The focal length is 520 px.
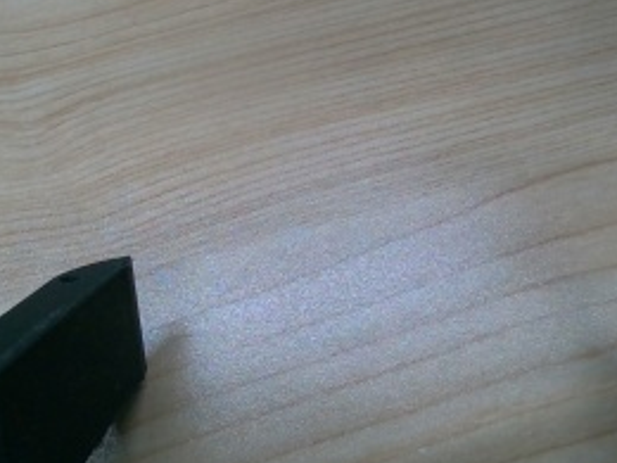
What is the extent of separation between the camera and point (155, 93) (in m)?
0.17

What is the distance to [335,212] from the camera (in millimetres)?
148

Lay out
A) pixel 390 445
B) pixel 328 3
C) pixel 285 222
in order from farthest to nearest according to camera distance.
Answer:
pixel 328 3 > pixel 285 222 > pixel 390 445

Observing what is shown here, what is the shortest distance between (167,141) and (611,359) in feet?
0.46

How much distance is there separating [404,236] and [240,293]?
0.05 metres

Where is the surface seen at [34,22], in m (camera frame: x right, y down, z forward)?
(-0.099, -0.075, 0.192)

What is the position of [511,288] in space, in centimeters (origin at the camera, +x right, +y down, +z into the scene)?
(5.4, 1.5, 13.3)

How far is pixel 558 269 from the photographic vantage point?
135mm

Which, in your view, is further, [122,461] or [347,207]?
[347,207]

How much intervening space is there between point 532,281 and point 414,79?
0.08 m

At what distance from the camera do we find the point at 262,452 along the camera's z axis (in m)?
0.12

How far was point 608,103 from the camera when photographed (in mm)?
162

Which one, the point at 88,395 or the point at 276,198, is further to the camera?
the point at 276,198

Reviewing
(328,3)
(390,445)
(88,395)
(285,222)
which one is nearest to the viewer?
(88,395)

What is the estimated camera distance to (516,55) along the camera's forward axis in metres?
0.17

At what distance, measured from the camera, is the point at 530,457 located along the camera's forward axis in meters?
0.11

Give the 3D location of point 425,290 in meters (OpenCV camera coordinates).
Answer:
(0.031, 0.016, 0.134)

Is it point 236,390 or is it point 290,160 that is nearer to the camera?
point 236,390

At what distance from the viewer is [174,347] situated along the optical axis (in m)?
0.13

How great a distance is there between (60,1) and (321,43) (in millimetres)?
100

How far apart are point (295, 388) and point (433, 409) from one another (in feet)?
0.11

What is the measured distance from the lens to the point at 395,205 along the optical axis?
14.8cm
